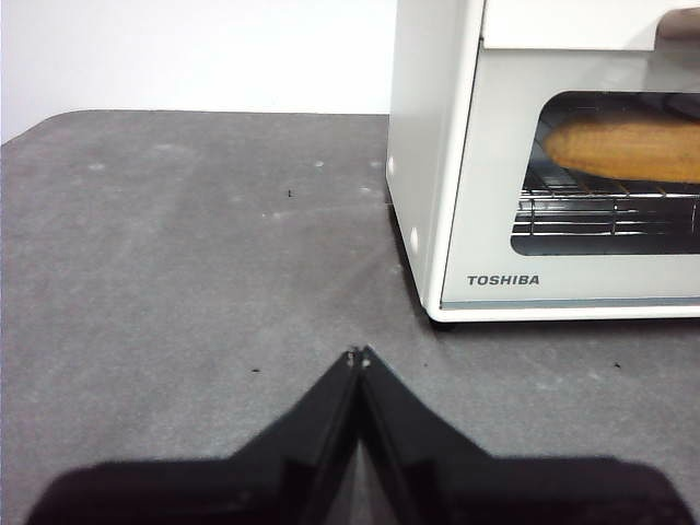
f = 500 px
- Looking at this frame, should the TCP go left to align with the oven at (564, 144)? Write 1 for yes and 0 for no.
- 0
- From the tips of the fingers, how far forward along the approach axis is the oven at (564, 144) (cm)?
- 14.2 centimeters
